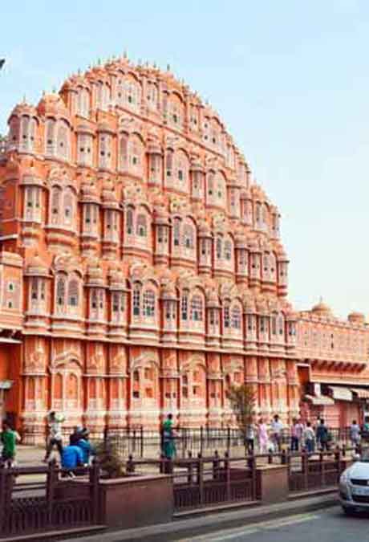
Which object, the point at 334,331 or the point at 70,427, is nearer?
the point at 70,427

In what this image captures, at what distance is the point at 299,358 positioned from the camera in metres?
54.0

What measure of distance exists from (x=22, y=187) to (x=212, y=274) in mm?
14950

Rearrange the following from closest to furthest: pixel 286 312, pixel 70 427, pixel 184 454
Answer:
pixel 184 454 → pixel 70 427 → pixel 286 312

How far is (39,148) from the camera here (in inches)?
1551

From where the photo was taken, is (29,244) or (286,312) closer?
(29,244)

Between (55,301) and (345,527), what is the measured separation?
24.8 meters

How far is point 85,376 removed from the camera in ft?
124

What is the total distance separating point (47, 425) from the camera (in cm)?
3350

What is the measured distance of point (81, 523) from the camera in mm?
11352

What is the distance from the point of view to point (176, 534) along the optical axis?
489 inches

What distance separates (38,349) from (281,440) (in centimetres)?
1249

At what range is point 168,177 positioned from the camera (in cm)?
4612

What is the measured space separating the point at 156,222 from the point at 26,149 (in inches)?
354

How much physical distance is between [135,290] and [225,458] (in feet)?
86.0

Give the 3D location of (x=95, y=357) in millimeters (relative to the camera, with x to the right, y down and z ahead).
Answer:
(-4726, 4578, 38281)

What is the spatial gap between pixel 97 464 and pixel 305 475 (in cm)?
819

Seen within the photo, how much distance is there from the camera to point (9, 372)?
35.2 metres

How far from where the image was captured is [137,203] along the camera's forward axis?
1671 inches

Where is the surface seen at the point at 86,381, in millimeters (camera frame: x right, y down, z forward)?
(-5120, 5768, 37750)

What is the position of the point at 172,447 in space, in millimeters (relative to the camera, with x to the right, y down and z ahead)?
(-409, 6208, 25484)

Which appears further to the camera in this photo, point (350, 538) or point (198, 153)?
point (198, 153)

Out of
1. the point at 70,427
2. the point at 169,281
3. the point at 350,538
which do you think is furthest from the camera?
the point at 169,281
